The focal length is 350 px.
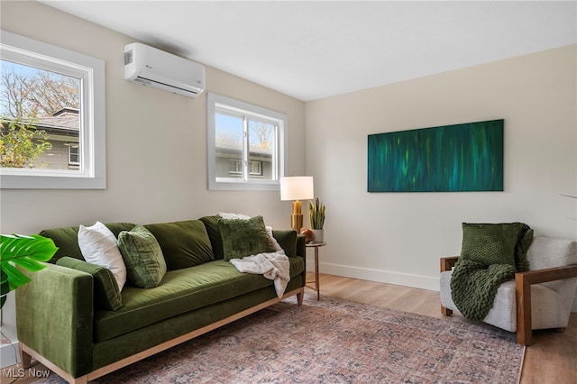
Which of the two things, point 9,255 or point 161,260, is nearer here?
point 9,255

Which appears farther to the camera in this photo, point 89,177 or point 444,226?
point 444,226

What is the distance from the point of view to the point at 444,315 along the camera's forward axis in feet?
10.4

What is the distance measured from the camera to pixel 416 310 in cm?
335

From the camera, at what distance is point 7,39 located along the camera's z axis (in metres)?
2.32

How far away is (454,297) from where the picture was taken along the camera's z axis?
2.92 m

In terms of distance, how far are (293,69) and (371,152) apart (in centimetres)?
145

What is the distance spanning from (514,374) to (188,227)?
266cm

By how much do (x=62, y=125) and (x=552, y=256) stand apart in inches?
161

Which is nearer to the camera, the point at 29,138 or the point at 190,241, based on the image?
the point at 29,138

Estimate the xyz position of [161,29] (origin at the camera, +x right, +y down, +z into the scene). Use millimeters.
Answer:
(-1050, -1349, 2898)

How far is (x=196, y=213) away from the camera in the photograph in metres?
3.61

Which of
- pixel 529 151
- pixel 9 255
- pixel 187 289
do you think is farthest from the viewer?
pixel 529 151

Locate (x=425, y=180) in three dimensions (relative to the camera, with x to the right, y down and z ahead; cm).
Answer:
(159, -13, 405)

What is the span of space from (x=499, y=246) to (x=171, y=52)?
3.49m

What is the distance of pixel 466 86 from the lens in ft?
12.5

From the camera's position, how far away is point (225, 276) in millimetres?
2707

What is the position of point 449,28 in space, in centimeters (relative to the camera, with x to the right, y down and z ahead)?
(134, -136, 290)

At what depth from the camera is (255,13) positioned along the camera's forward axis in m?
2.65

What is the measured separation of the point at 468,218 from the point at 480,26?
6.32ft

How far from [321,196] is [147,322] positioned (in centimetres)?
322

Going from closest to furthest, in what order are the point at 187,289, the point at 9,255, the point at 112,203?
the point at 9,255, the point at 187,289, the point at 112,203

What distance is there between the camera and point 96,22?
9.16 feet
